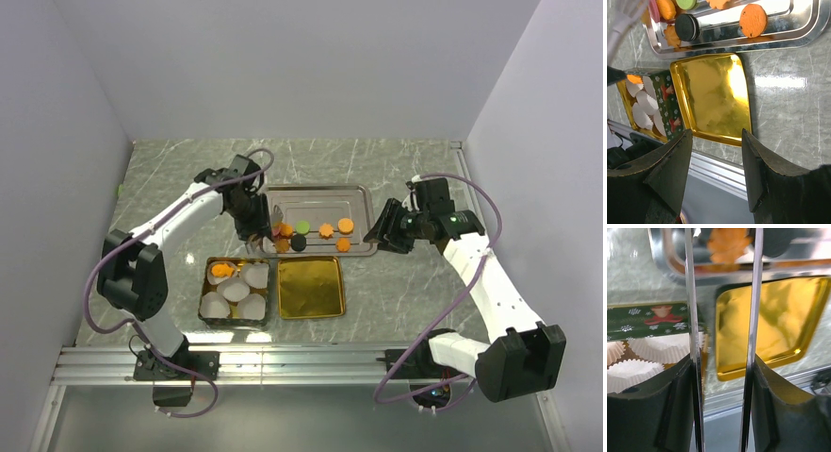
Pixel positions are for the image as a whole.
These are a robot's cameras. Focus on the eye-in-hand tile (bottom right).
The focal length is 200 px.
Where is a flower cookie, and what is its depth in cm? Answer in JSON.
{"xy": [727, 243], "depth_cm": 19.4}
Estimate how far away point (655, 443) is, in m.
0.067
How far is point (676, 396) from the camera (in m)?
0.082
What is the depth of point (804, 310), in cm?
31.7
